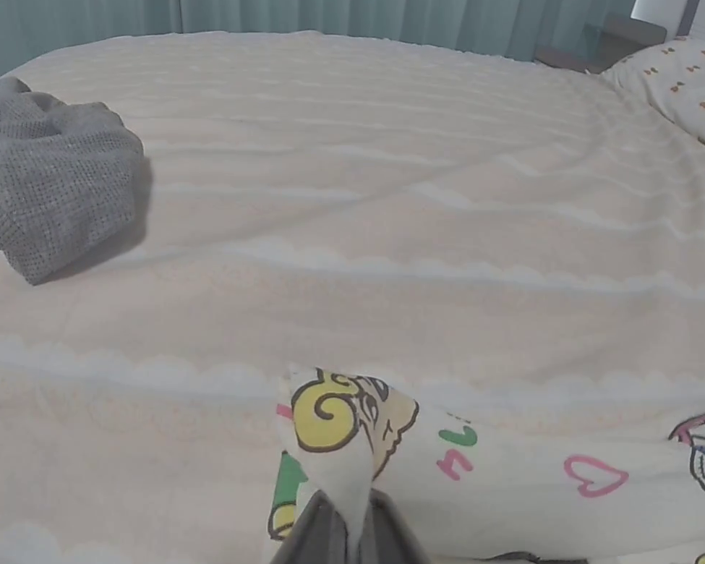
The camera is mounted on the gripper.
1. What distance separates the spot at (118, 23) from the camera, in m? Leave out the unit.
1.02
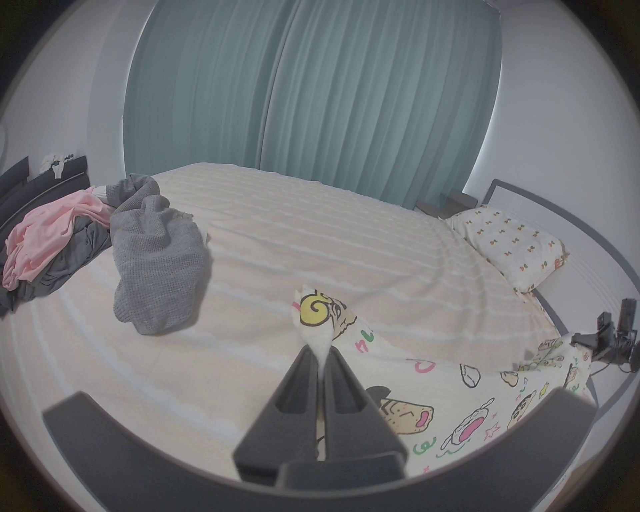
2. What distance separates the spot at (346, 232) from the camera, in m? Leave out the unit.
0.46
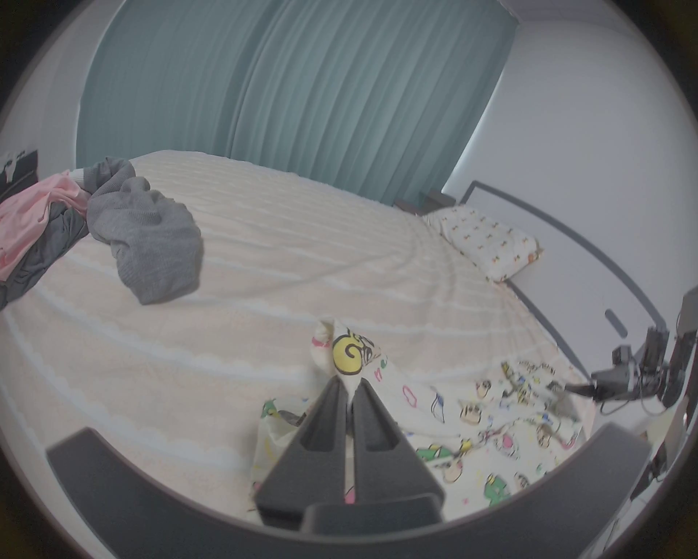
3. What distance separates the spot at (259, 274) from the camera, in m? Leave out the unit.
0.25
